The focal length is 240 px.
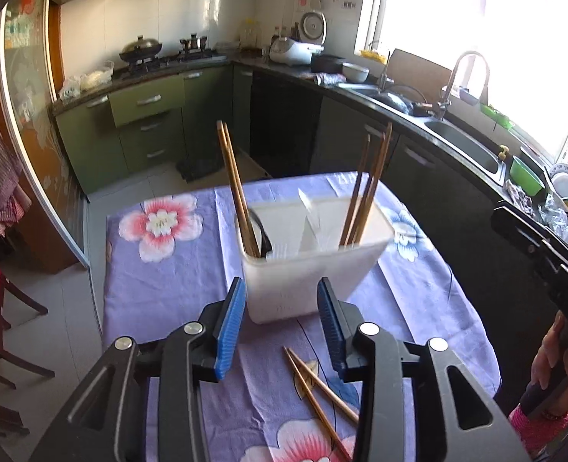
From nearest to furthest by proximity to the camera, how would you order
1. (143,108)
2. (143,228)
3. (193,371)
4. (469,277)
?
1. (193,371)
2. (143,228)
3. (469,277)
4. (143,108)

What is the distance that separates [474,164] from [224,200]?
0.766m

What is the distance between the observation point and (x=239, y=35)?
1590 mm

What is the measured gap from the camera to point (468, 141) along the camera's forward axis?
78.5 cm

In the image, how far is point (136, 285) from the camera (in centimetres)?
30.2

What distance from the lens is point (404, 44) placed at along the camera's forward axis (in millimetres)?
967

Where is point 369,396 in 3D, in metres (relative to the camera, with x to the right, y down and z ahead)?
(0.024, 0.046, 0.050)

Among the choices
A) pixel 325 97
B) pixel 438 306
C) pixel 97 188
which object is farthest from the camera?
pixel 97 188

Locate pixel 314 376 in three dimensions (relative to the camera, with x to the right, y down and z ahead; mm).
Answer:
(38, 178, 249)

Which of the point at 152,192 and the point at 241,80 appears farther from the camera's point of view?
the point at 152,192

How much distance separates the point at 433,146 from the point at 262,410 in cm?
80.1

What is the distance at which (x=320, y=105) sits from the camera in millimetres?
939

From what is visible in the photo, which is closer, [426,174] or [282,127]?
[426,174]

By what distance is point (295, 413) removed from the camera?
0.217m

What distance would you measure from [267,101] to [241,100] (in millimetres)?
332

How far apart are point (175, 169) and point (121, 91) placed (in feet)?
2.631

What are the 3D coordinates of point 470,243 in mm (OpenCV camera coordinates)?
(634, 45, 618)

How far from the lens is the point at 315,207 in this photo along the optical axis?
232 millimetres

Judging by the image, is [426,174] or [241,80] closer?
[426,174]

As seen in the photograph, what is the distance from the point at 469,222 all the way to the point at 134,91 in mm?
1717

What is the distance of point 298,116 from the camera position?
3.566ft

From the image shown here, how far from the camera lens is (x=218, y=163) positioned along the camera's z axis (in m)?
1.752

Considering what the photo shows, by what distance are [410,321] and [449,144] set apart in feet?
2.157
